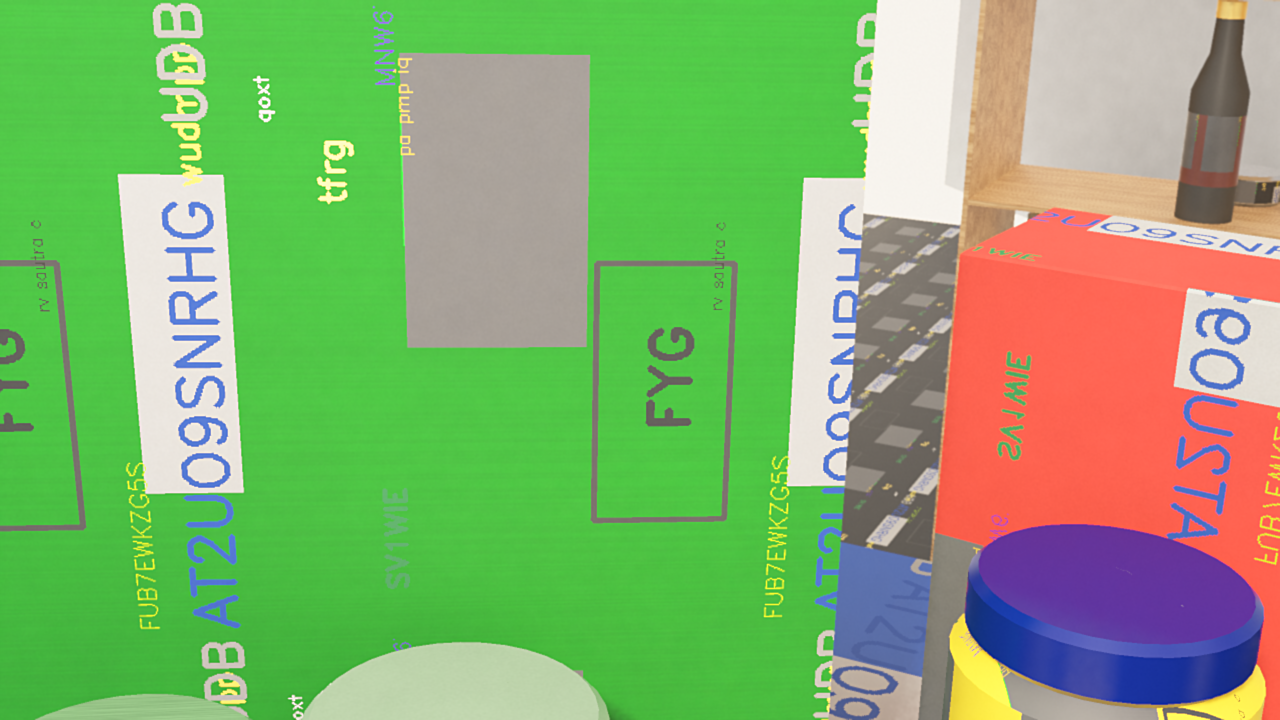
Operator: Estimate the camera's range to pixel (421,374). No need to be exact. Reply in plain English.
Robot: Along the camera's viewing axis, pixel (421,374) is 12 inches out.
Operator: Find the depth of the jar at (1103,631). No need to be exact. Reply in plain English.
Robot: The depth at the jar at (1103,631) is 13 inches.
Operator: Say the depth of pixel (8,546). No need to be exact. Reply in plain English.
Robot: From the viewpoint of this photo, pixel (8,546) is 12 inches away.
